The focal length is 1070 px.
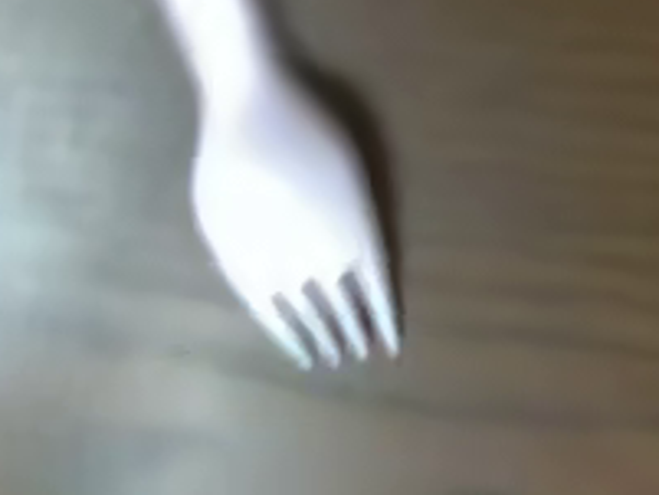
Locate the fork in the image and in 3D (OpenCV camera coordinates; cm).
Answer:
[221, 86], at (-1.7, -2.5, 16.6)

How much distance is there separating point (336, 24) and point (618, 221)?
56 mm

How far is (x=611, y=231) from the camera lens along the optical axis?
17.5 cm

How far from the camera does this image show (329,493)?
0.211 meters

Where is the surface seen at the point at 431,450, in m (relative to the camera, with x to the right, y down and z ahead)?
(0.019, 0.037, 0.203)

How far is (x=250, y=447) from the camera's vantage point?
206 mm

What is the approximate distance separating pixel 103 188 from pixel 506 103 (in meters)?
0.068

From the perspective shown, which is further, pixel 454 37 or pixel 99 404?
pixel 99 404

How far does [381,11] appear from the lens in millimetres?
159

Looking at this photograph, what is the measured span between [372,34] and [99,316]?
73 millimetres

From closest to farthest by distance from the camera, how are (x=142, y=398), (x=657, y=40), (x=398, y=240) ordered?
(x=657, y=40)
(x=398, y=240)
(x=142, y=398)

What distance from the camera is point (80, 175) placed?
0.178m

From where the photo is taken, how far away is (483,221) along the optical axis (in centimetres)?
17.7

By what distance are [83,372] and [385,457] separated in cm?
5.8

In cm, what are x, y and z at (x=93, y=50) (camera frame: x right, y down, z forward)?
(-3.7, -3.1, 16.6)

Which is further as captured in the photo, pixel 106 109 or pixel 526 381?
pixel 526 381

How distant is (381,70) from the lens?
0.164m

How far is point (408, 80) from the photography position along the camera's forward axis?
0.165m
